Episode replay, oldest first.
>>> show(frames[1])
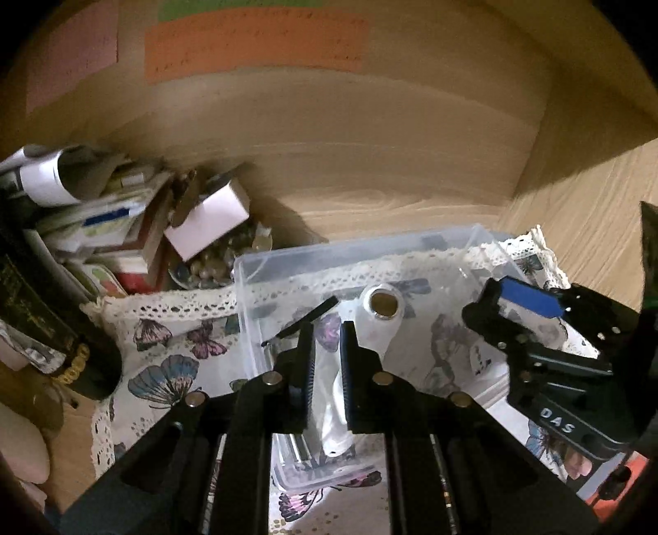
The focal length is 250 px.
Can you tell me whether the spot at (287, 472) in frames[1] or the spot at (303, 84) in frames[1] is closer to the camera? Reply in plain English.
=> The spot at (287, 472) in frames[1] is nearer the lens.
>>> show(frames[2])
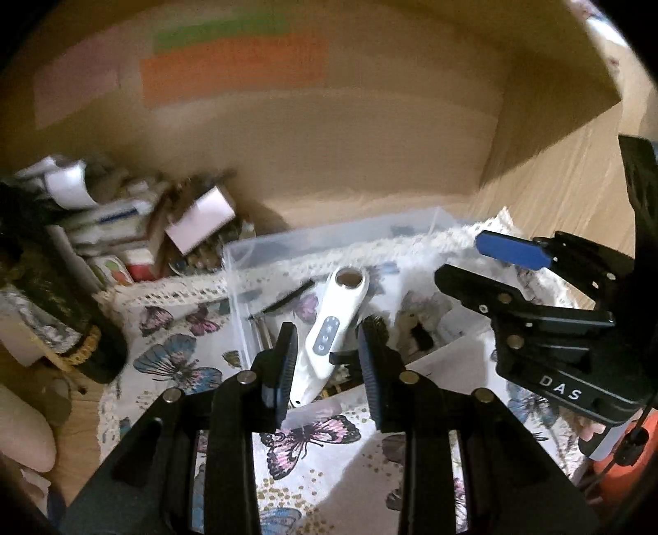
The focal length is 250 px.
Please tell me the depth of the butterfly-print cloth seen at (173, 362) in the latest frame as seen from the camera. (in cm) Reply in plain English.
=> Roughly 19.1 centimeters from the viewpoint.
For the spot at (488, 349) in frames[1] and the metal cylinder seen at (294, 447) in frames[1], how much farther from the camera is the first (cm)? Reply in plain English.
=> Estimated 4.1 centimeters.
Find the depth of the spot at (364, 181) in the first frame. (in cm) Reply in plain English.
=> Estimated at 28.5 centimeters.
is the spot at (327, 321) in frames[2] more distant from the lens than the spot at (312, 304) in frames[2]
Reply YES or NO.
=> NO
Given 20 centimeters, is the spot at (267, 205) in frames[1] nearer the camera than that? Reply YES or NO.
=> NO
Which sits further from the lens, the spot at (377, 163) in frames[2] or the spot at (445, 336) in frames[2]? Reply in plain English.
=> That's the spot at (377, 163) in frames[2].
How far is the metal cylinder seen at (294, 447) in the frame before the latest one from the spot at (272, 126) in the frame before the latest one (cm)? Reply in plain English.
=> roughly 27.3 centimeters
